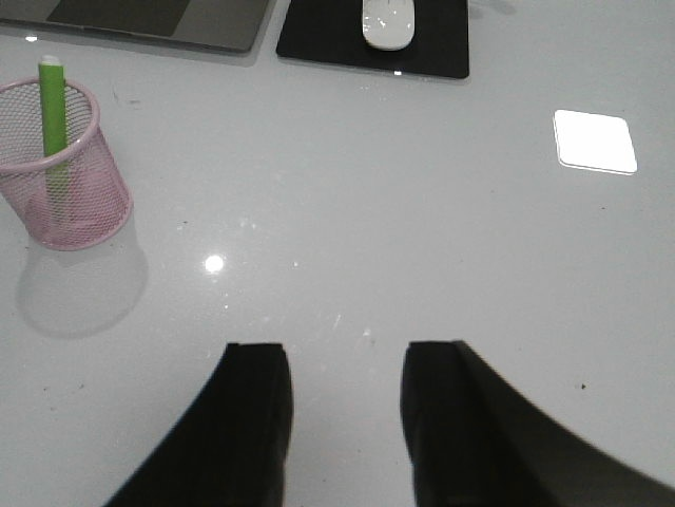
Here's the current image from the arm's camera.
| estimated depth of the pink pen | not in the image |
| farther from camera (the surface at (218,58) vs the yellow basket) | not in view |
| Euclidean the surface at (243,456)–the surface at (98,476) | 30.0 centimetres |
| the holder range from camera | 34.7 centimetres |
